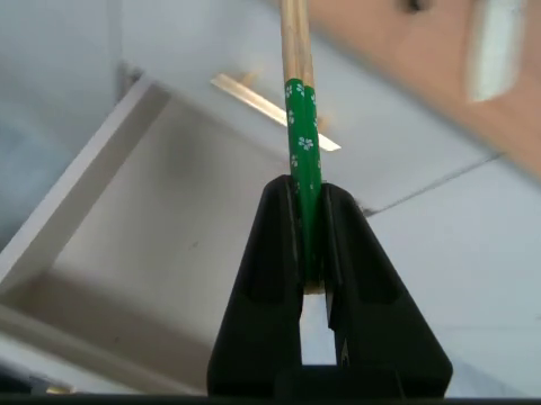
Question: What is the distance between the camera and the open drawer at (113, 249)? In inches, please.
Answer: 20.2 in.

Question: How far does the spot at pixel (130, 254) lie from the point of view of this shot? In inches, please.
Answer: 20.3 in.

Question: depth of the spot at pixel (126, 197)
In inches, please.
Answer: 21.3 in.

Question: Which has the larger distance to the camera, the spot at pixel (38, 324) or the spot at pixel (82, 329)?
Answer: The spot at pixel (82, 329).

